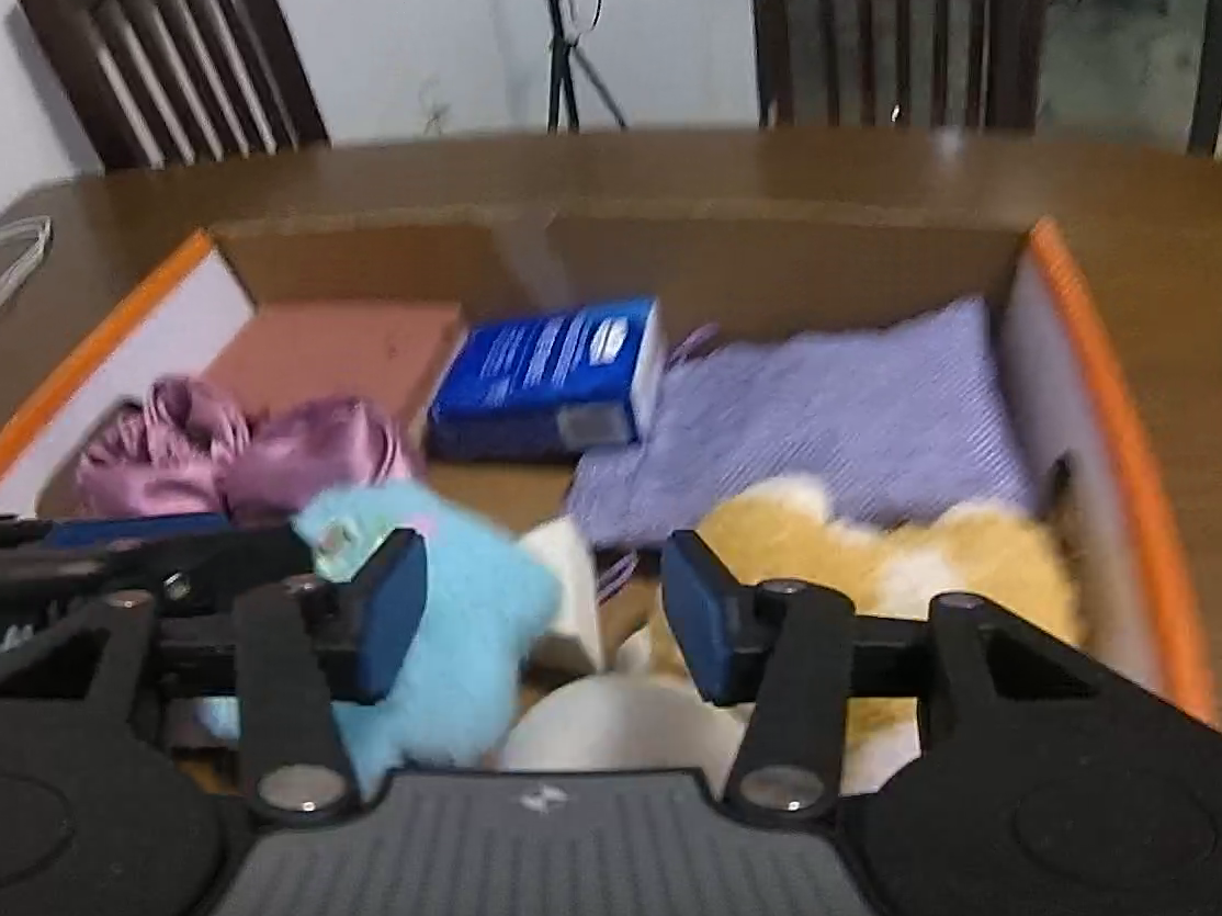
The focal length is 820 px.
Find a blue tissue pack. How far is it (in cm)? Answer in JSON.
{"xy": [558, 384], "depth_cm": 26.5}
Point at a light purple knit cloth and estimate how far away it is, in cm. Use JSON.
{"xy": [894, 418], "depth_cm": 21.6}
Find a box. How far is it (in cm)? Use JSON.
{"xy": [754, 270], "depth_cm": 27.3}
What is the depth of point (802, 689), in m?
0.07
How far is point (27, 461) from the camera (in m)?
0.24
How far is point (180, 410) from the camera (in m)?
0.27
